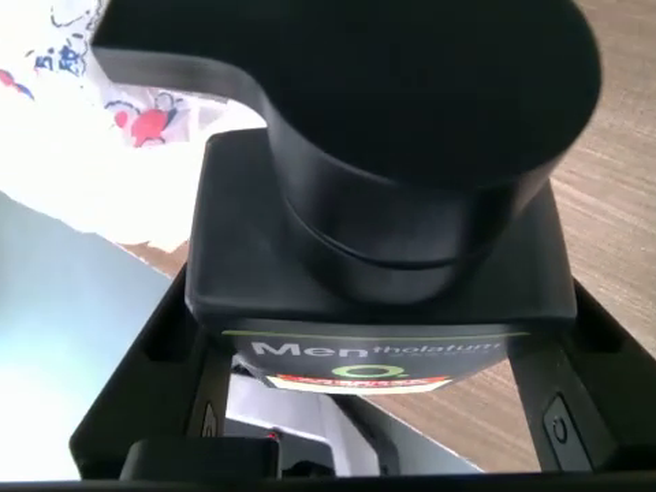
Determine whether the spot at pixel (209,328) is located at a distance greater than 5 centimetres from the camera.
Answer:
Yes
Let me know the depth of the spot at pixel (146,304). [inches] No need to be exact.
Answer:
52 inches, roughly.
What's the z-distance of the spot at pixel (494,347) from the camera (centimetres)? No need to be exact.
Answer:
I'd say 9 centimetres.
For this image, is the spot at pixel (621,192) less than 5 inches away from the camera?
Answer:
No
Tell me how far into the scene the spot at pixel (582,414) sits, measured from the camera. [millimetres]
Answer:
I'd say 76 millimetres.
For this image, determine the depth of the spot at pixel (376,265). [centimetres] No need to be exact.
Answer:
6 centimetres or so.
